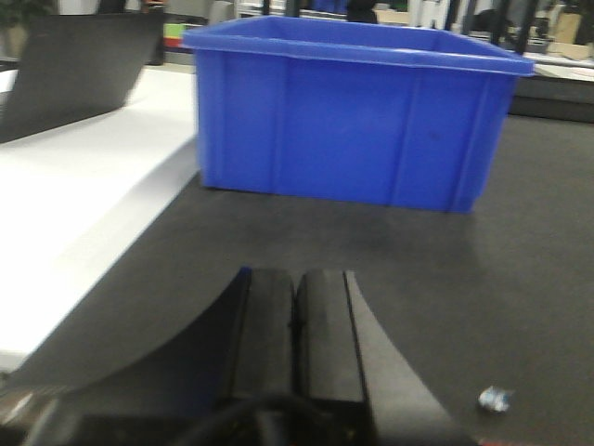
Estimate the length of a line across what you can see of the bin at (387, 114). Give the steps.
Real size ≈ 31.8 cm
Edge pixels: (196, 95), (501, 126)
Size in pixels = √((501 - 196)² + (126 - 95)²) = 307 px
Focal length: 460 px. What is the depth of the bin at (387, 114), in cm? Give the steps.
Distance = focal length · real size / size in pixels = 460 · 31.8 / 307 = 47.6 cm
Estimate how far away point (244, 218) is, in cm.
46.7
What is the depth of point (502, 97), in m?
0.460
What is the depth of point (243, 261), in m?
0.396
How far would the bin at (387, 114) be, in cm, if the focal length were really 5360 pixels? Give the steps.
Distance = focal length · real size / size in pixels = 5360 · 31.8 / 307 = 555.2 cm
